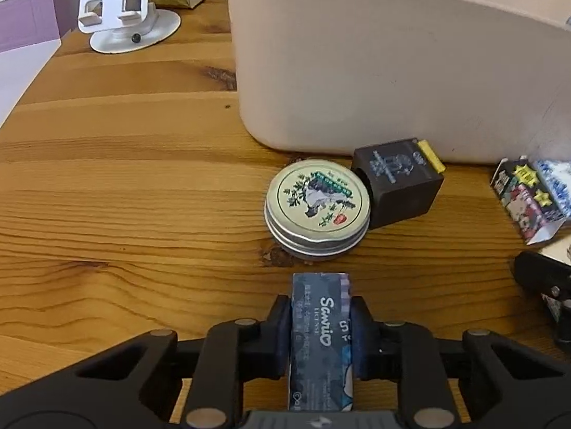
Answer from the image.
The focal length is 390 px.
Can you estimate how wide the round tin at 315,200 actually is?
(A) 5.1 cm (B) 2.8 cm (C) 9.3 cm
(A)
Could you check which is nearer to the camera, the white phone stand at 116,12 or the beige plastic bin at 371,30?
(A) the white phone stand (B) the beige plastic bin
(B)
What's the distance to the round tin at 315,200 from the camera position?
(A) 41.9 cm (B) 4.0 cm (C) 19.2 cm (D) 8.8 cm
(C)
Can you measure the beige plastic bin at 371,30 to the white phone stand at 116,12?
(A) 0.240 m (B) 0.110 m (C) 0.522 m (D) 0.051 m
(A)
